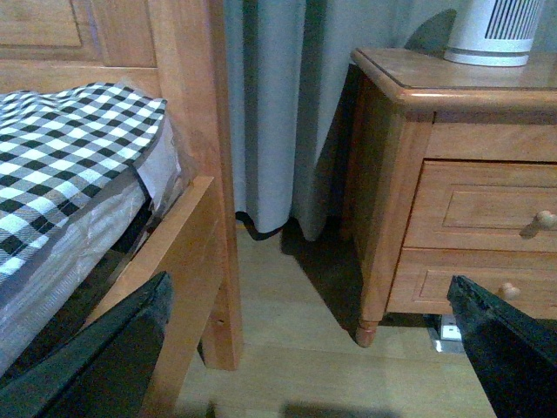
> How far is the checked cover at (70, 148) in front of your fingers, counting only the gripper's forward direction? (Unit: centimeters) A rough figure will do. Return JSON.
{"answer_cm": 17}
> To get my fingers lined up with the nightstand at (409, 79), which way and how far do I move sideways? (Unit: centimeters) A rough figure will do. Return JSON. Positive means right.
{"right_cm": 15}
> How much reach is still needed along the approach axis to get level with the nightstand at (409, 79)? (Unit: centimeters) A rough figure will do. Return JSON.
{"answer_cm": 38}
> Please say if the checked cover at (70, 148) is on the left or right of the tool. Return JSON.
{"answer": "left"}
